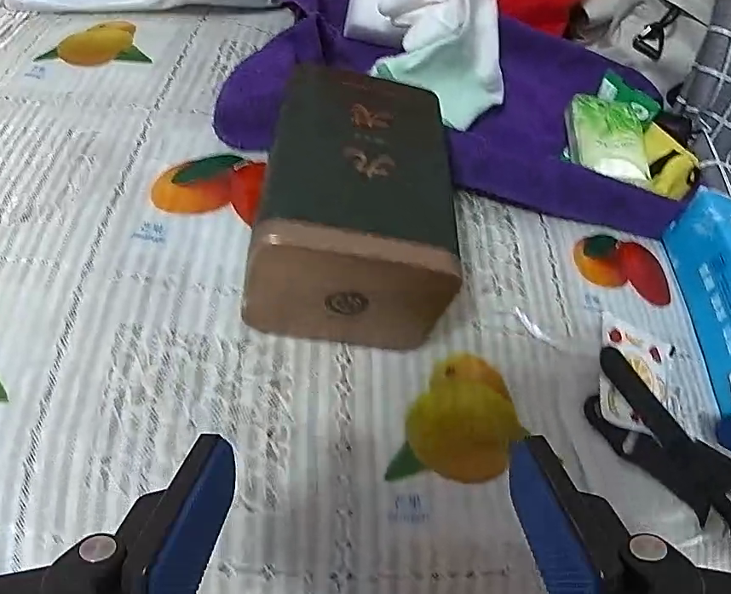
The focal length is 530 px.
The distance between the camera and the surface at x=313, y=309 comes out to 0.208m.
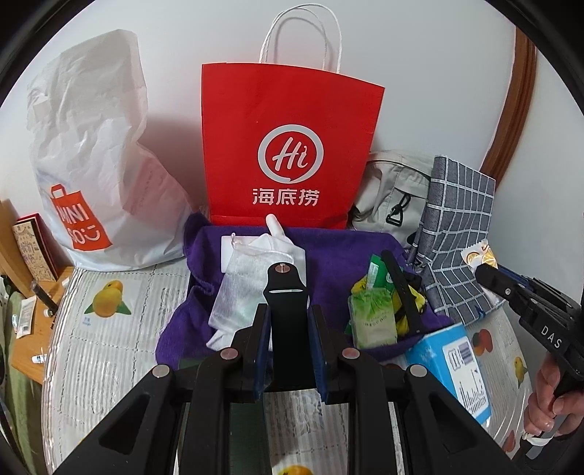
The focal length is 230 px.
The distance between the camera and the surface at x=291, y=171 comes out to 0.286m.
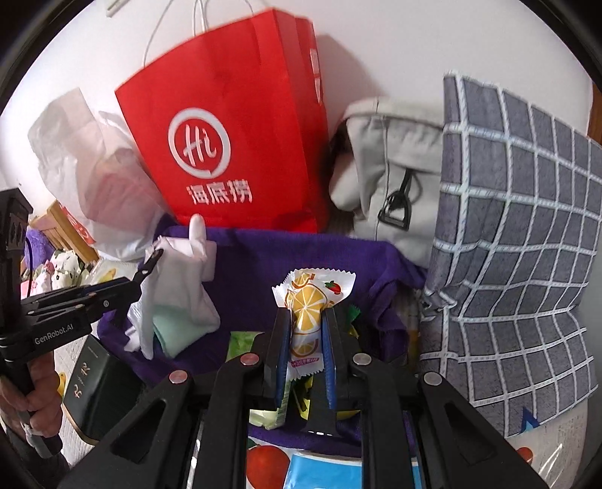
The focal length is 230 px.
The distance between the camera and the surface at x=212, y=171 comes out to 0.233m.
